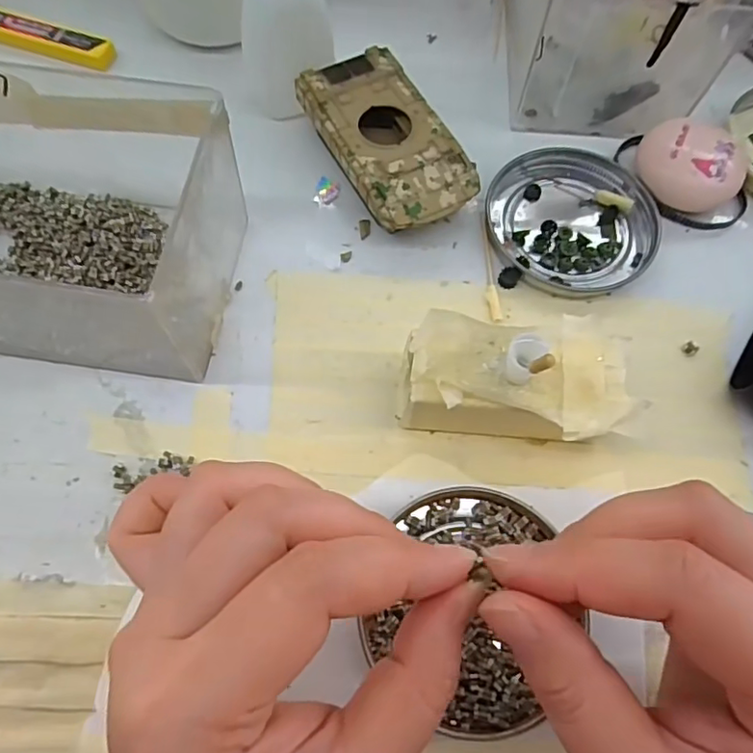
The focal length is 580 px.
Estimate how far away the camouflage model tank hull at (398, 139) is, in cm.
27.6
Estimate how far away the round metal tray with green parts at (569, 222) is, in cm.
27.5
